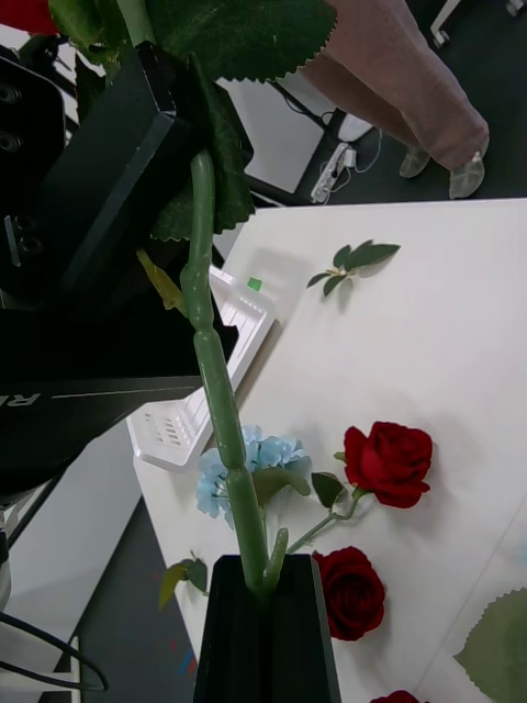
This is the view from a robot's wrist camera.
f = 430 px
From the camera's point of view, which is nearer: pixel column 432, row 358 or pixel column 101, row 558?
=> It's pixel column 432, row 358.
Pixel column 509, row 207 vs pixel column 380, row 289: is the first one nearer the camera? Answer yes or no.
=> yes
How far is pixel column 86, row 626 from me, looking through this camera?
=> Depth: 286.2 cm.
In this picture, how far from the camera is pixel column 355, row 231?
=> I'd estimate 69.8 cm.
depth of pixel column 449, row 234
=> Approximately 53.0 cm.
